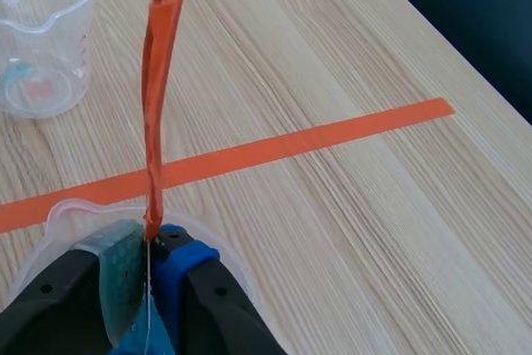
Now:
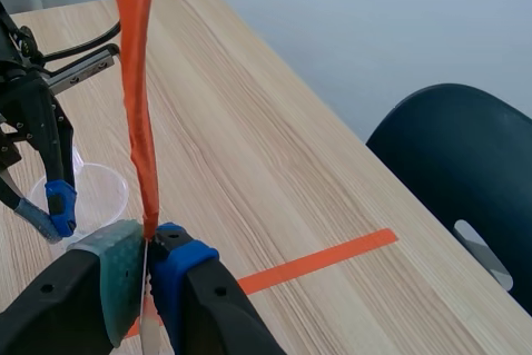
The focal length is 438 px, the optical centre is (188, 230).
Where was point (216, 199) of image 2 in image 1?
[218, 42]
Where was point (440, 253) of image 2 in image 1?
[506, 133]
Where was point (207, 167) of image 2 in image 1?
[206, 2]
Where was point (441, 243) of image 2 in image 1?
[507, 122]
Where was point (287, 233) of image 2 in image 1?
[314, 91]
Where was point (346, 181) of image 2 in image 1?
[387, 40]
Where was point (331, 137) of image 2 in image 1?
out of view
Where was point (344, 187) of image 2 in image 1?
[385, 46]
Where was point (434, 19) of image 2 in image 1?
out of view
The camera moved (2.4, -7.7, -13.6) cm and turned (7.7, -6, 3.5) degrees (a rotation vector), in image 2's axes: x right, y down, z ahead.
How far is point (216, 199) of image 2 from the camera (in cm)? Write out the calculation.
Same point in image 1: (218, 42)
Lens distortion: small
Without the rotation = (218, 42) rotated by (-7.7, 6, -3.5) degrees = (253, 104)
Parallax in y = 104 - 199 = -95 px
Pixels from centre = 104 - 230 = -126 px
Depth = (focal length × move down - pixels from centre × move ahead) / parallax = (438 × (-7.7) - (-126) × (-13.6)) / (-95) = (-3372.6 - 1713.6) / (-95) = -5086.2 / (-95) = 53.5 cm
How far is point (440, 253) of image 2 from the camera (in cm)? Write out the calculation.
Same point in image 1: (506, 133)
Lens distortion: too large to triangulate
Depth by eye ≈ 48.1 cm
